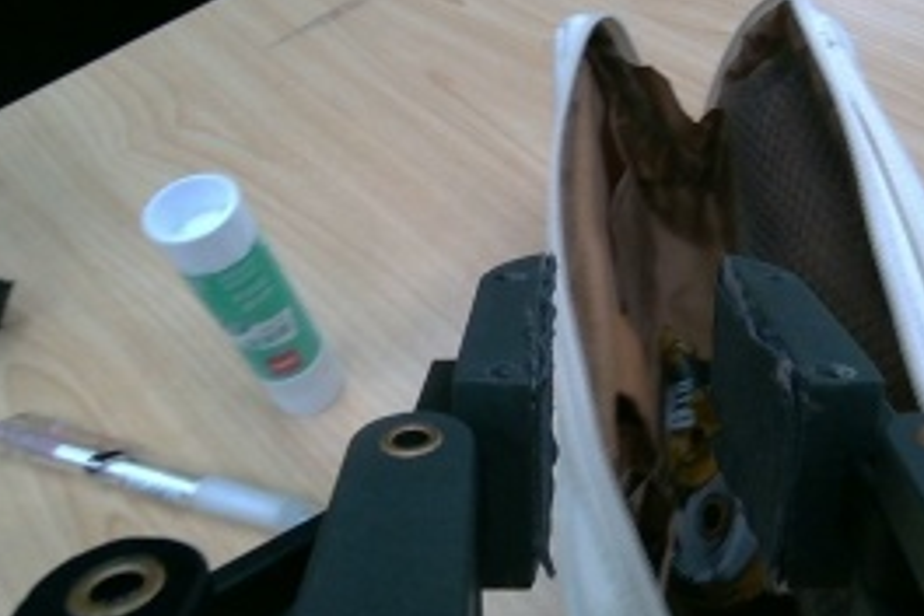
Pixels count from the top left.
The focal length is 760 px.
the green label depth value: 217 mm.
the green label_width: 21 mm.
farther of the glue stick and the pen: The pen.
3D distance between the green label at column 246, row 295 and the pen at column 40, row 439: 114 mm.
